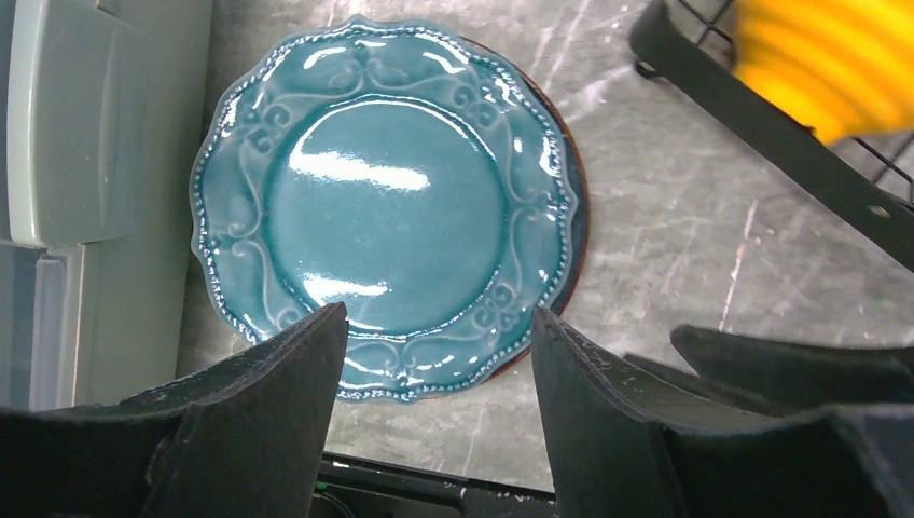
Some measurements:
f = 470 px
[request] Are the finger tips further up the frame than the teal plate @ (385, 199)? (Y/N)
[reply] N.
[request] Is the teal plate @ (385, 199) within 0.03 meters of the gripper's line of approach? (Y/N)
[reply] N
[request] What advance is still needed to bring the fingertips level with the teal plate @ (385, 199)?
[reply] 111 millimeters ahead.
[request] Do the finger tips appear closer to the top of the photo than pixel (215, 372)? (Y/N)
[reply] Y.
